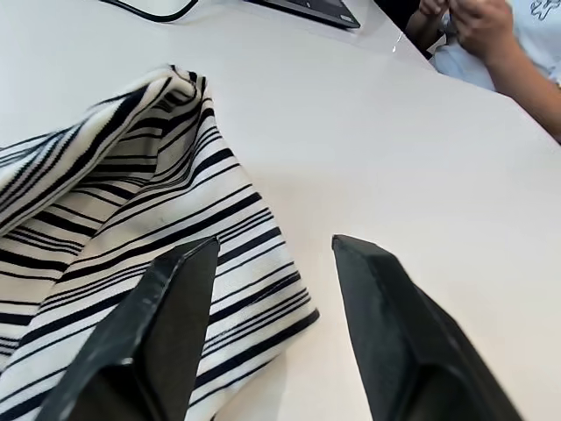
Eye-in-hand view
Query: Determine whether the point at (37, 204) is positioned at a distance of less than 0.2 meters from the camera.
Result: yes
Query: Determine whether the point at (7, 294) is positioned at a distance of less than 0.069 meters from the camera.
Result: no
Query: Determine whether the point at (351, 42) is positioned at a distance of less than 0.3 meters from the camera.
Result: no
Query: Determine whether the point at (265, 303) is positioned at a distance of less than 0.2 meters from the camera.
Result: yes
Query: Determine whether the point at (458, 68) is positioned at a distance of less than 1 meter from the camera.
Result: yes
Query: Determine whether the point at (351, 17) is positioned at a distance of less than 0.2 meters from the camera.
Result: no
